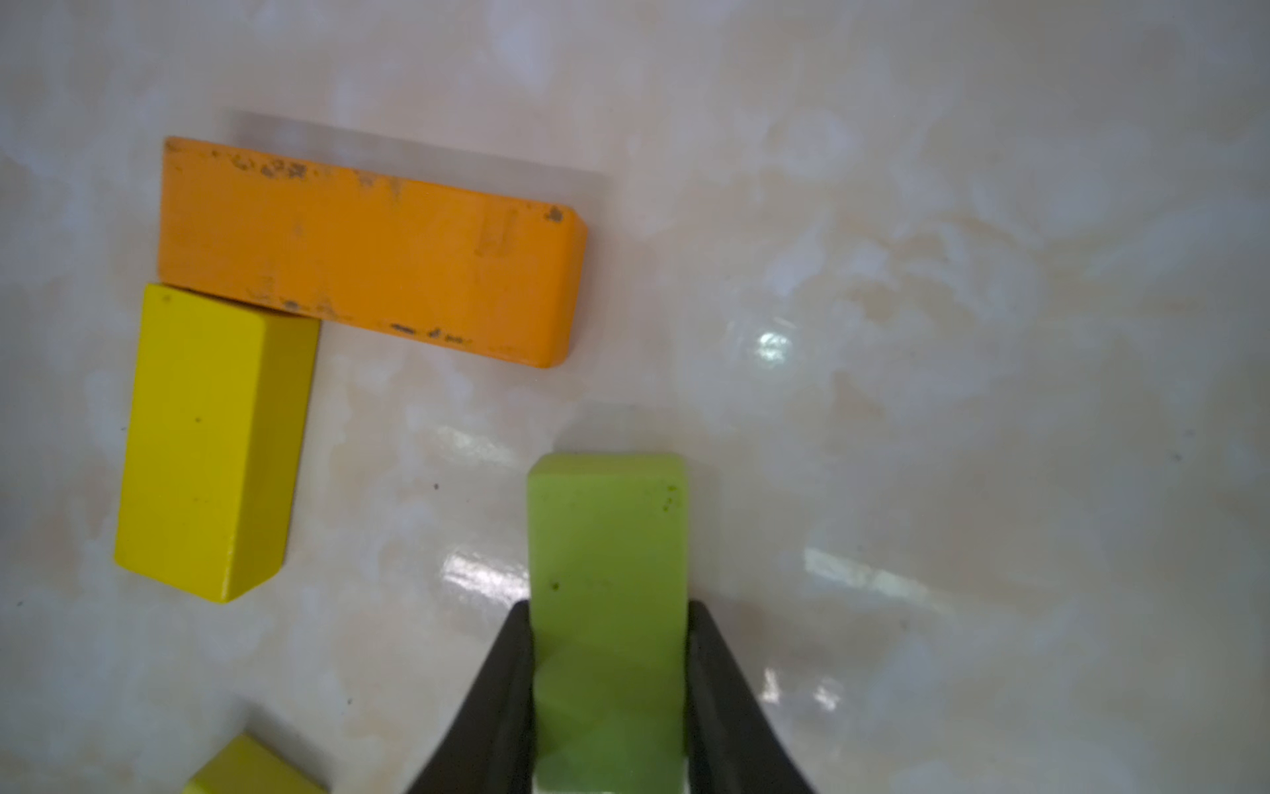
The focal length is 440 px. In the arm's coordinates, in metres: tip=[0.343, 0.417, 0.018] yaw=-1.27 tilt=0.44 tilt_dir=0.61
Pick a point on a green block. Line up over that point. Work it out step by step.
Green block: pixel (609, 535)
Going straight down, the gripper lands at: (625, 638)
Error right in the picture ≈ -0.001 m
Error up in the picture ≈ 0.027 m
Picture right, in the arm's axes = (cos(yaw), sin(yaw)) = (cos(-1.27), sin(-1.27)) = (0.296, -0.955)
Picture up, in the arm's axes = (-sin(yaw), cos(yaw)) = (0.955, 0.296)
Move = error right × picture right + error up × picture up = -0.001 × (0.296, -0.955) + 0.027 × (0.955, 0.296) = (0.025, 0.009) m
Goal = tip + move = (0.343, 0.417) + (0.025, 0.009) = (0.368, 0.426) m
Length of the move = √(0.025² + 0.009²) = 0.027 m
Lined up already (within 0.02 m)? 0.027 ≥ 0.02, so no
